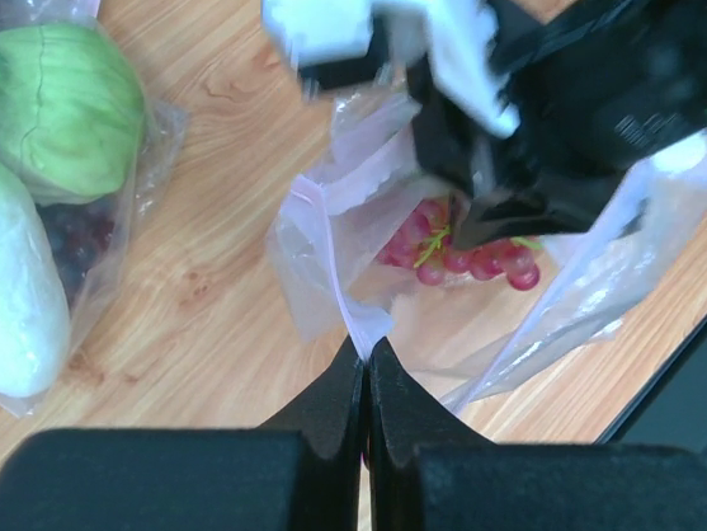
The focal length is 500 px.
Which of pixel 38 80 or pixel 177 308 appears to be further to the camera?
pixel 177 308

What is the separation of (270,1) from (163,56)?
0.28 m

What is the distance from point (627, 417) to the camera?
34.5 cm

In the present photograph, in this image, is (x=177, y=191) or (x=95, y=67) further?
(x=177, y=191)

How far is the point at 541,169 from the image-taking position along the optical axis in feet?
0.48

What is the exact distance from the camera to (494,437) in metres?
0.34

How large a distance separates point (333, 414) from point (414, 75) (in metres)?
0.12

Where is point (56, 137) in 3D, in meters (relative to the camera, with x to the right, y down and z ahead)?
(-0.149, -0.064, 0.253)

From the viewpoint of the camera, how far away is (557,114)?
147 mm

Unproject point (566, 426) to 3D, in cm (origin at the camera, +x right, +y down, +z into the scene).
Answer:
(15.1, 11.4, 34.3)

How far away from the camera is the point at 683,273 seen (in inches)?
14.20

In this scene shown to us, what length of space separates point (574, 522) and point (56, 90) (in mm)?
288

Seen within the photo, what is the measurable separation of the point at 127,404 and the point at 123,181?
0.14 meters

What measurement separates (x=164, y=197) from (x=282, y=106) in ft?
0.34

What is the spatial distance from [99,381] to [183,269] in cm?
9.0

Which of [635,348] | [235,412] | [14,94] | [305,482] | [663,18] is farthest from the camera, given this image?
[635,348]

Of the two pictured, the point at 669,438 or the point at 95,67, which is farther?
the point at 669,438

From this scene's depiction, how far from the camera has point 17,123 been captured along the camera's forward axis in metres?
0.25

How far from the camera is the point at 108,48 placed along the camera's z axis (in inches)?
10.62

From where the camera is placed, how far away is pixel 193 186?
343mm

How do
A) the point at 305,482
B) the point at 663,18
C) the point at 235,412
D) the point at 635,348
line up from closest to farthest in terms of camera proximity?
1. the point at 305,482
2. the point at 663,18
3. the point at 235,412
4. the point at 635,348

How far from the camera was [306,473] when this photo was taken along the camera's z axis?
3.6 cm

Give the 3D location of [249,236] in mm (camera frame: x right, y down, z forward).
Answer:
(-71, -19, 342)
